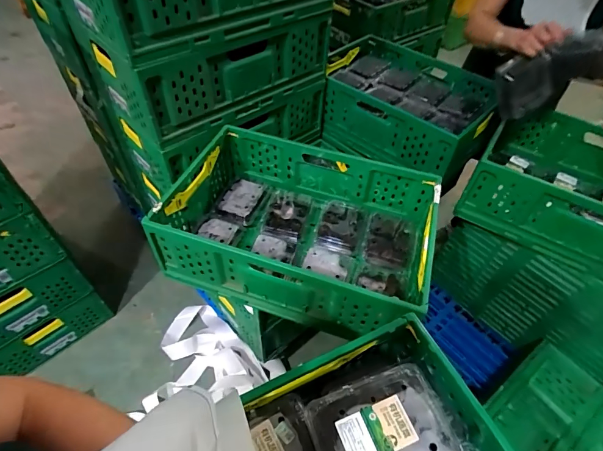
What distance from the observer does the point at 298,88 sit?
1.07 metres

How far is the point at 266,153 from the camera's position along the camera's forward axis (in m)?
0.98

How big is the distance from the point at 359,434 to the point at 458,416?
0.19 m

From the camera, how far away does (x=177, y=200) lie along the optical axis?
817 millimetres

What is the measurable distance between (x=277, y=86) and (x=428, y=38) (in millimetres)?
1051

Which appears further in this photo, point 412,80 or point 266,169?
point 412,80

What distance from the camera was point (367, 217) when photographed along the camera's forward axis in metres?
0.96

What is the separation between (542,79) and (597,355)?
76.4 cm

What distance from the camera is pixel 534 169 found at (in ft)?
3.84

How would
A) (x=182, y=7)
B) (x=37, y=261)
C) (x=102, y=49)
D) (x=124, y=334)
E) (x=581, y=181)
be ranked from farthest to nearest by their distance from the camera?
(x=124, y=334)
(x=581, y=181)
(x=37, y=261)
(x=102, y=49)
(x=182, y=7)

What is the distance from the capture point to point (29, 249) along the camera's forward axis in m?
0.96

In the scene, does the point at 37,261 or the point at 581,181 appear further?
the point at 581,181

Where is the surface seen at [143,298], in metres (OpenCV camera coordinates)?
(-0.635, 0.296, 1.416)

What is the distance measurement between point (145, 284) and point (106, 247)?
1.151 ft

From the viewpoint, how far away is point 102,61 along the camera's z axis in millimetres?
858

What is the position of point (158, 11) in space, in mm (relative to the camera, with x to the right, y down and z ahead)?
(-275, -412, 677)

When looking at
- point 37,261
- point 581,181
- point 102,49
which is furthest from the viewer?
point 581,181

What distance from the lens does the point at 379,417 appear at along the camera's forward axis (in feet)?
1.44

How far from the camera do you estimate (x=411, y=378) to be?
484mm

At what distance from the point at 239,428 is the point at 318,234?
1.856ft

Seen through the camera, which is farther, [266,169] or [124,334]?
[124,334]

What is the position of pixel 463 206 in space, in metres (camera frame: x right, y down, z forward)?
(0.471, -0.056, 1.022)

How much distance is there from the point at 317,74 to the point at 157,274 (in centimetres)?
99.7
